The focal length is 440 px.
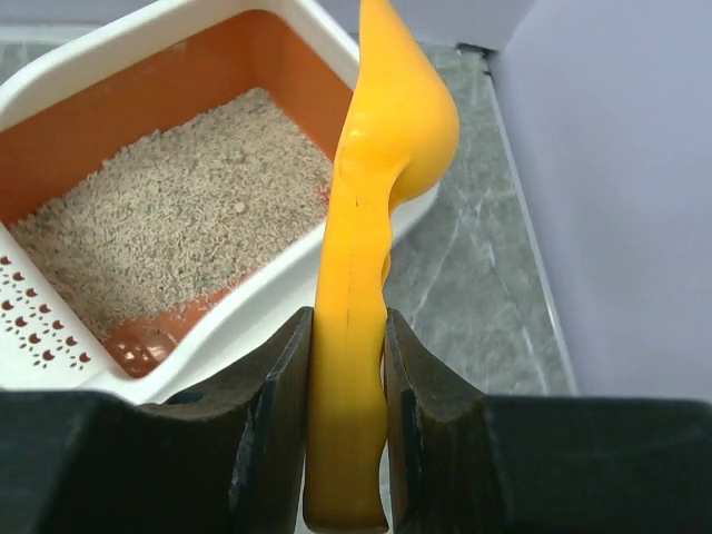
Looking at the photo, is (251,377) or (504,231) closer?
(251,377)

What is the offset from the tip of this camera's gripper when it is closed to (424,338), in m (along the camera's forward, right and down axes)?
(0.337, 0.072, 0.064)

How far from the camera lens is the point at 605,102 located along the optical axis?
46.8 centimetres

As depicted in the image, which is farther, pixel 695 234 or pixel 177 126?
pixel 177 126

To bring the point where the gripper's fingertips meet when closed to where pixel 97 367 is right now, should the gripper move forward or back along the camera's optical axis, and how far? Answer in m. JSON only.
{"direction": "forward", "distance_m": 0.164}

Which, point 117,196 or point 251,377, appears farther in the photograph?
point 117,196

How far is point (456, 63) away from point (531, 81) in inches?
4.23

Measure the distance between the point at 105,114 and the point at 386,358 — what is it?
40.1cm

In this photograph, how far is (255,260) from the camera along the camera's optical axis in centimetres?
45.6

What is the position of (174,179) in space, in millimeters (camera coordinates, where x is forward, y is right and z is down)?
(441, -193, -86)

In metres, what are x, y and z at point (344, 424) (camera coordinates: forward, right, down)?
(0.117, -0.005, 0.043)

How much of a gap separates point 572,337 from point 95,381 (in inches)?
19.68

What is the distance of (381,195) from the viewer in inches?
5.92

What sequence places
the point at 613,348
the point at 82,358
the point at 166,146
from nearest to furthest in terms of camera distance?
the point at 82,358 < the point at 166,146 < the point at 613,348

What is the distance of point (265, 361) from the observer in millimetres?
97

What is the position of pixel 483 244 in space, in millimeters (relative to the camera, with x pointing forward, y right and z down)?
(540, 147, -25)

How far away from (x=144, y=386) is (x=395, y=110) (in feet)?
0.838

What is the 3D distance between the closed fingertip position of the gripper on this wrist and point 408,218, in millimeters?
260

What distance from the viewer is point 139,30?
1.133 ft

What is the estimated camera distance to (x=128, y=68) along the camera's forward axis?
0.375m

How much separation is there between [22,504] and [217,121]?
1.684 feet

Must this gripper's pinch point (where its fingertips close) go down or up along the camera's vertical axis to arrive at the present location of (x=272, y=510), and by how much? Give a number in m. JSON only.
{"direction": "down", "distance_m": 0.027}

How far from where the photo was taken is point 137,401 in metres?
0.294

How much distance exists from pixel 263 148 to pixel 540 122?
359mm

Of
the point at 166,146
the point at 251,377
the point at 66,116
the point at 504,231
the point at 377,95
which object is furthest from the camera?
the point at 504,231

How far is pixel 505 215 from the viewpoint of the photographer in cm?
56.1

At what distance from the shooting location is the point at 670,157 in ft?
1.330
